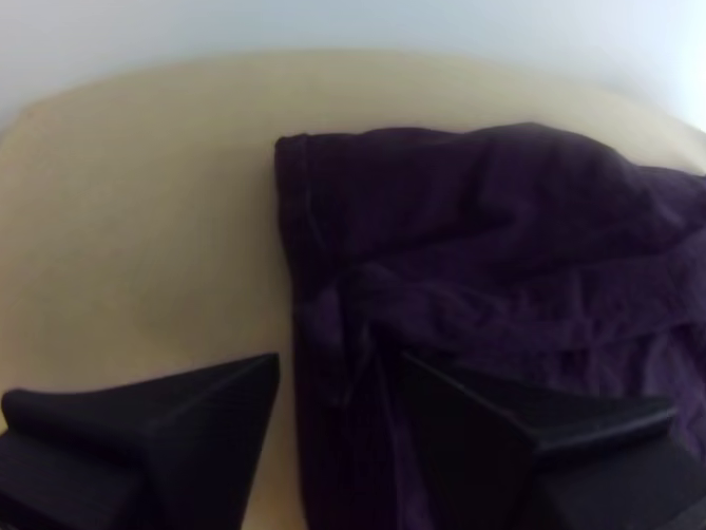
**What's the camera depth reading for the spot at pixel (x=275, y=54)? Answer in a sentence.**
The spot at pixel (x=275, y=54) is at a depth of 272 millimetres.

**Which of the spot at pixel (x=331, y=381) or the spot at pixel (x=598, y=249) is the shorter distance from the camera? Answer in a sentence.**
Between the spot at pixel (x=331, y=381) and the spot at pixel (x=598, y=249), the one closer to the camera is the spot at pixel (x=331, y=381).

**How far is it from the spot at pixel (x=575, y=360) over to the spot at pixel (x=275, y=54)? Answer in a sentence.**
A string stretched from the spot at pixel (x=575, y=360) to the spot at pixel (x=275, y=54) would measure 309 millimetres.

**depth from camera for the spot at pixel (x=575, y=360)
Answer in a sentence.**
In this image, the depth of the spot at pixel (x=575, y=360) is roughly 136 millimetres.

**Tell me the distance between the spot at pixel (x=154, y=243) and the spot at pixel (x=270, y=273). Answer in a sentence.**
The spot at pixel (x=154, y=243) and the spot at pixel (x=270, y=273) are 64 millimetres apart.

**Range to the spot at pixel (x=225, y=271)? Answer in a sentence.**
The camera sees the spot at pixel (x=225, y=271) at a depth of 159 millimetres.

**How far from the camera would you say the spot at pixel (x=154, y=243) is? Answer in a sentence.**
Looking through the camera, the spot at pixel (x=154, y=243) is about 163 millimetres away.

